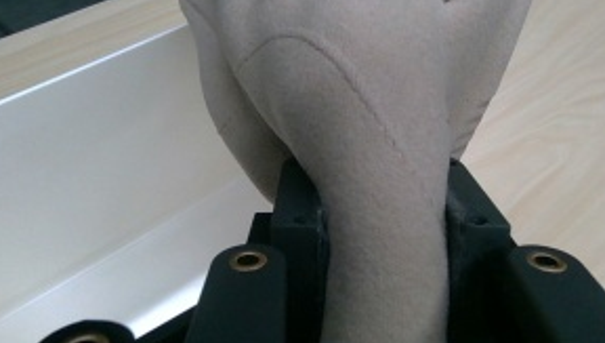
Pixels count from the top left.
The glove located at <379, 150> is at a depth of 9 cm.
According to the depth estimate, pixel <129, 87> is 23 cm from the camera.
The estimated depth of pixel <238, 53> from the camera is 11 cm.
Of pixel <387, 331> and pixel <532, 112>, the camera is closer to pixel <387, 331>.
